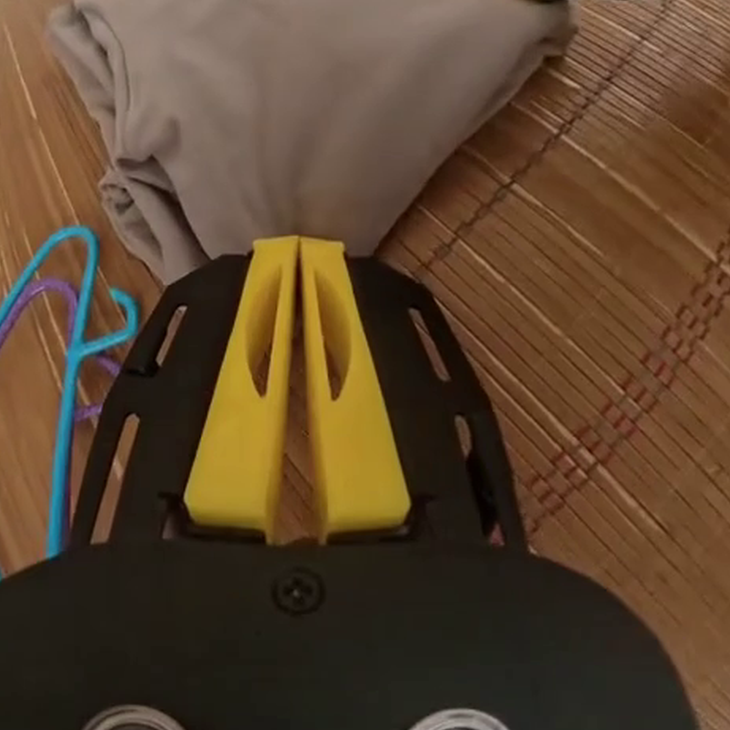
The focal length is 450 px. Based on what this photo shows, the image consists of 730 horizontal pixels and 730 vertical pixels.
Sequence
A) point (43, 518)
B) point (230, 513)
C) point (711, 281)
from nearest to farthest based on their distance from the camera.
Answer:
point (230, 513) → point (711, 281) → point (43, 518)

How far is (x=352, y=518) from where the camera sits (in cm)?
7.0

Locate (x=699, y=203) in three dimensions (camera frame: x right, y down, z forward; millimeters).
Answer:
(143, -57, 151)

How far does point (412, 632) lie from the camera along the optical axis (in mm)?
53

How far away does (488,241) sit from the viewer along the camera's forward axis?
0.17 metres

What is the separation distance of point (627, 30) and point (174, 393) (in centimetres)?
26.0

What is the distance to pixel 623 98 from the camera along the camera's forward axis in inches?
6.40

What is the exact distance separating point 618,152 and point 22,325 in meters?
0.32

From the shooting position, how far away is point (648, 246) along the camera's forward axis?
15.4cm

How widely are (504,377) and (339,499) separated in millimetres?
105

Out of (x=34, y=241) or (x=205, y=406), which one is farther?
(x=34, y=241)

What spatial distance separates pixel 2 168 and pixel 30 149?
34 millimetres

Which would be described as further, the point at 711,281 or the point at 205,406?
the point at 711,281

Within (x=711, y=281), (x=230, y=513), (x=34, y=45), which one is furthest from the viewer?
(x=34, y=45)

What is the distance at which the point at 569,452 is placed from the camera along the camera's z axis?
6.00 inches

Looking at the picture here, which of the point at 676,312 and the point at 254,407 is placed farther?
the point at 676,312

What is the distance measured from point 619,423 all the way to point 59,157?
34.2cm

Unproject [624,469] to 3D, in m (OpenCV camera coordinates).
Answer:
(0.092, 0.041, 0.147)

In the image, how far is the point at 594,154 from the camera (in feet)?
0.54

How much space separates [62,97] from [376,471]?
35.1 centimetres

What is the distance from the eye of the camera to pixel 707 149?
152mm

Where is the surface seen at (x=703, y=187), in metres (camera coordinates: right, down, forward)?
(0.148, -0.064, 0.151)

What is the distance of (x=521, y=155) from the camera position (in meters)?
0.17
